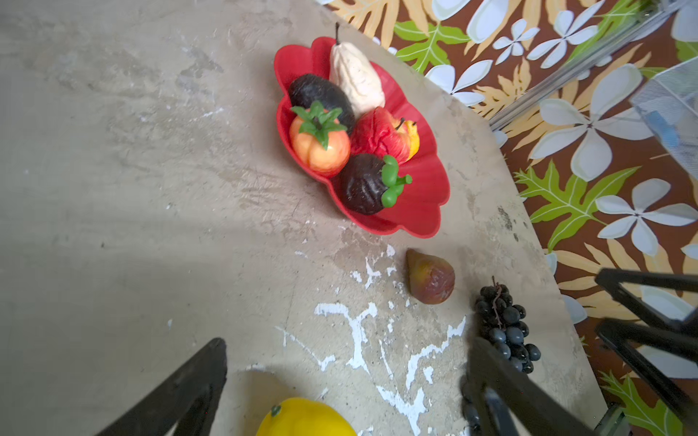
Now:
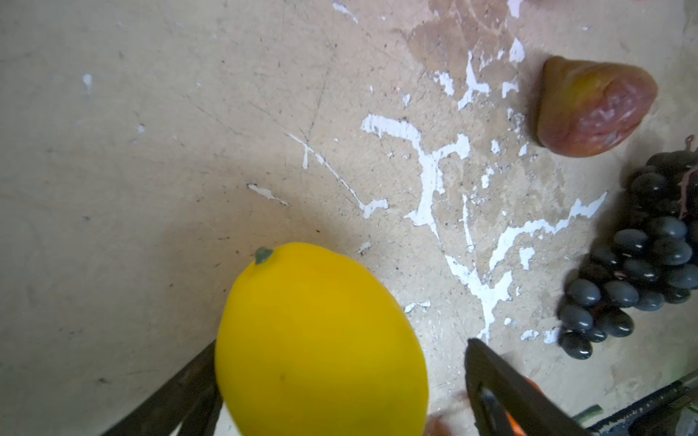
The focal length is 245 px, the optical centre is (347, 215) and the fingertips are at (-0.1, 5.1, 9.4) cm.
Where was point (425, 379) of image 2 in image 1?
out of view
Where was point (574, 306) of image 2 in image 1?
[471, 405]
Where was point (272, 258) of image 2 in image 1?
[281, 411]
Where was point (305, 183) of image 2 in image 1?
[285, 355]
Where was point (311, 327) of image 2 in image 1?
out of view
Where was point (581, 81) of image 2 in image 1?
[421, 268]
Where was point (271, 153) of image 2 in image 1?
[265, 341]
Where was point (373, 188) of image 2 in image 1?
[325, 349]
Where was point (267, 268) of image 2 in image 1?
[281, 417]
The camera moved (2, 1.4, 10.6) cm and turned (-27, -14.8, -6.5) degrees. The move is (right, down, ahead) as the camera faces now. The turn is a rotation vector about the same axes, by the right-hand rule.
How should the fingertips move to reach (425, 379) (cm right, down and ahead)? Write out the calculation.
Match in image 1: out of view, so can't triangulate
Estimated depth: about 7.8 cm
Right of the camera: about 2.5 cm
Down from the camera: about 4.9 cm
Offset = (right, down, depth) - fingertips = (2.5, 4.9, 7.8) - (-0.1, 5.1, 9.4) = (2.6, -0.2, -1.6) cm
Is that point where the fingertips would close? maybe
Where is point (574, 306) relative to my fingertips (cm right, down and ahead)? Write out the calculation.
Match in image 1: (471, 405)
Lens distortion: small
Without the rotation = (471, 405) rotated by (27, 14.8, 6.5) degrees = (507, 290)
Shift in x = 507 - 574 = -67 px
Pixels from centre = 507 - 347 = 160 px
Depth = (focal length * move right - pixels from centre * move ahead) / shift = (245 * 2 - 160 * 10.6) / (-67) = (490 - 1696) / (-67) = -1206 / (-67) = 18.0 cm
Right of the camera: about 16.7 cm
Down from the camera: about 6.3 cm
Offset = (right, down, depth) - fingertips = (16.7, 6.3, 18.0) - (-0.1, 5.1, 9.4) = (16.8, 1.2, 8.6) cm
Is that point where the fingertips would close? no
